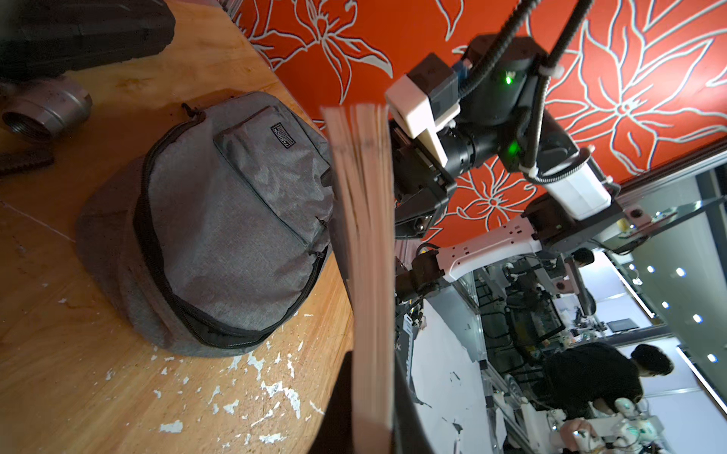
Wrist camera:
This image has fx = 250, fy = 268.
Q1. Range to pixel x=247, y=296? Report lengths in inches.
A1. 12.1 in

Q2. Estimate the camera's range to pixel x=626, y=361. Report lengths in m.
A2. 2.037 m

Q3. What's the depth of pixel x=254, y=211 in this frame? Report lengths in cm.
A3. 41.1 cm

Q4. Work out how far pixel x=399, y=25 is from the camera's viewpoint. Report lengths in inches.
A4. 25.0 in

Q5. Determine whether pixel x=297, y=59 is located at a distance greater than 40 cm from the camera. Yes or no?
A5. yes

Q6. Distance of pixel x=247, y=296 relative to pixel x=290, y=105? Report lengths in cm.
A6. 52.0 cm

